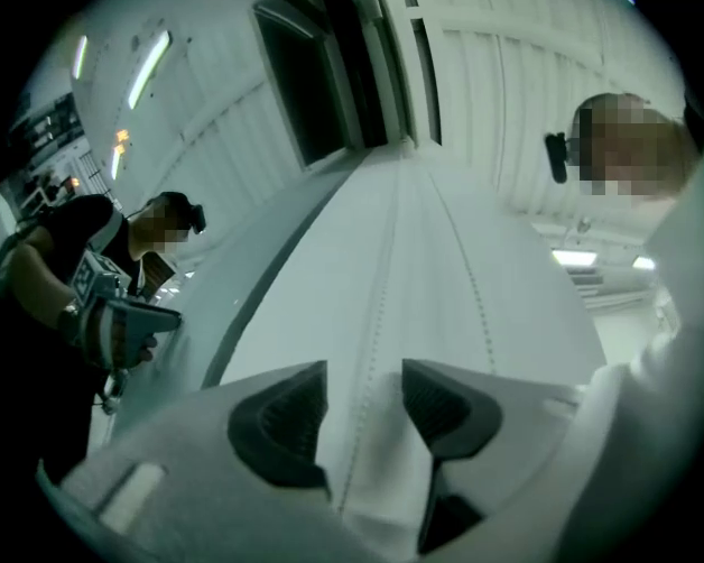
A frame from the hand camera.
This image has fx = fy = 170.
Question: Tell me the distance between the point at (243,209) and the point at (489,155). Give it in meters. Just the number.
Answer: 2.573

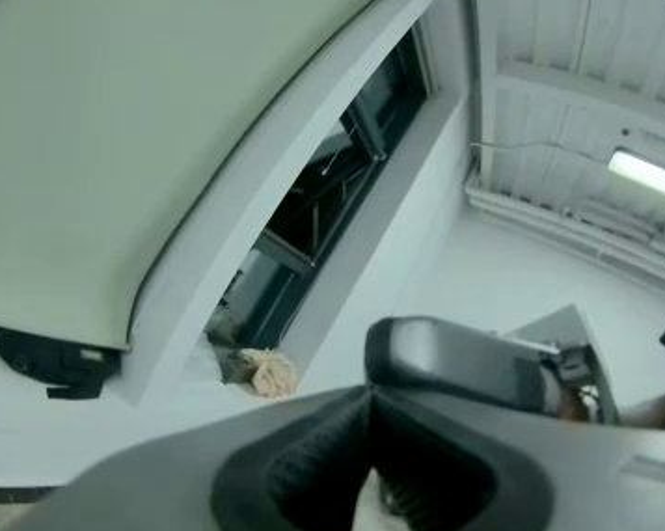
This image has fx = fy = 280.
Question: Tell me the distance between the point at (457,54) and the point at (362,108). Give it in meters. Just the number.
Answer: 0.728

